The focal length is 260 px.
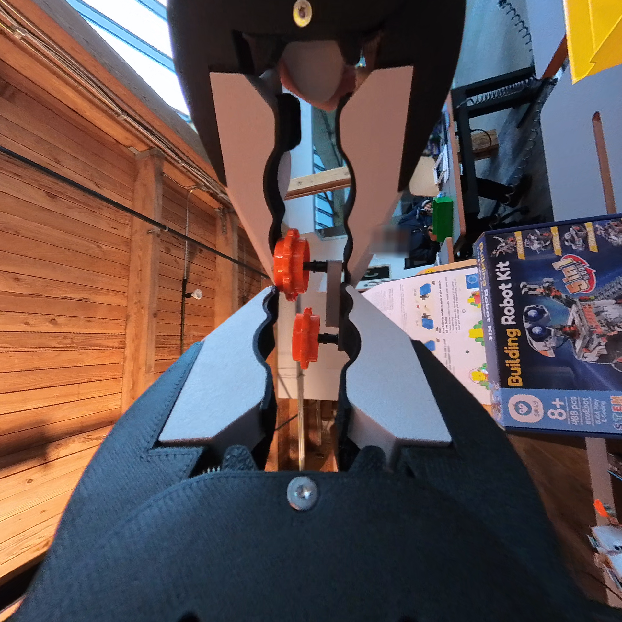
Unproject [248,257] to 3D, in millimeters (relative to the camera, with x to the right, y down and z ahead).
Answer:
(-1047, -900, 4380)

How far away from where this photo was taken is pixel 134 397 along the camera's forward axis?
225.4 centimetres

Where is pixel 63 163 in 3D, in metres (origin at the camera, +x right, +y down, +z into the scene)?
(-1.904, -1.135, 2.012)

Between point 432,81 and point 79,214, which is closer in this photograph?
point 432,81

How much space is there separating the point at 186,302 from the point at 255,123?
3.322 m

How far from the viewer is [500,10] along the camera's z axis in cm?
243.4

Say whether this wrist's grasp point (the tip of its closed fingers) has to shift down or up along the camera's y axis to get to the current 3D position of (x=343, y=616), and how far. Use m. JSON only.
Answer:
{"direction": "down", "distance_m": 0.058}

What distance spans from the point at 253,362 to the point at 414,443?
0.168 ft

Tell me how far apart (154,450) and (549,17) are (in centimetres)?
107.2

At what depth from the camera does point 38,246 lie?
183.9 cm

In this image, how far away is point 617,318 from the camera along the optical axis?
1.226ft

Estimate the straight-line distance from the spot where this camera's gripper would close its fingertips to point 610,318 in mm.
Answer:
488

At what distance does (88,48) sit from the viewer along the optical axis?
5.590 feet

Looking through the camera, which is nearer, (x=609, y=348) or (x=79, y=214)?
(x=609, y=348)

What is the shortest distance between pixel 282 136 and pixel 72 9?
280.0cm

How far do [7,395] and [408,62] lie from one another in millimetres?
2574

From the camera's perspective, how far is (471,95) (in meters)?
2.045

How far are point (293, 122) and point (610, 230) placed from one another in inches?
20.47

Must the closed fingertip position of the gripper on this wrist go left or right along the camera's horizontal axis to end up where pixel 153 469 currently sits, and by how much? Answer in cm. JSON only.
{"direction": "left", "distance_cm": 3.4}

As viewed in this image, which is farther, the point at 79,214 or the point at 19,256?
the point at 79,214

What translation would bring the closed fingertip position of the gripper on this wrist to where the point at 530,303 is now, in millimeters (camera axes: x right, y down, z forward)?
(344, 2, 255)

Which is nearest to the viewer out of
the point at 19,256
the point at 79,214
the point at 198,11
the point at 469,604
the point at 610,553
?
the point at 469,604

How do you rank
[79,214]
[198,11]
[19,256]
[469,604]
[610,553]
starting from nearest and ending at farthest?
[469,604]
[198,11]
[610,553]
[19,256]
[79,214]

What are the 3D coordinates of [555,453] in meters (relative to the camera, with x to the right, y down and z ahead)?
(1.861, 1.080, 1.985)

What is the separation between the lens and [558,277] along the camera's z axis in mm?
399

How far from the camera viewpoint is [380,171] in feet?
0.349

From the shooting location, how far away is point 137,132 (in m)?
2.312
